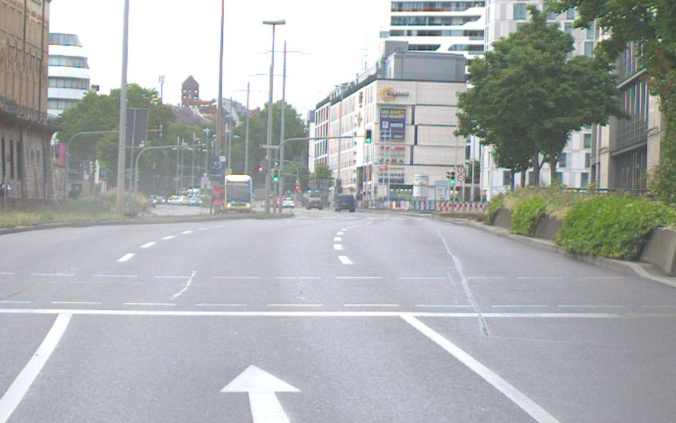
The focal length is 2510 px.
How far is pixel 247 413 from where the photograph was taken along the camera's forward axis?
14.2m

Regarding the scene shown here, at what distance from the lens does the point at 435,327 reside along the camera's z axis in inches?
806

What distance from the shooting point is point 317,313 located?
22.3 metres

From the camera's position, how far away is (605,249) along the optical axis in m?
34.0

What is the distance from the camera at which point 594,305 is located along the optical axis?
940 inches

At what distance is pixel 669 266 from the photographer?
29.8m

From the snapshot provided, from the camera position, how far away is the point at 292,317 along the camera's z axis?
22.0 m

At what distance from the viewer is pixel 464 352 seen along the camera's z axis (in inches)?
719
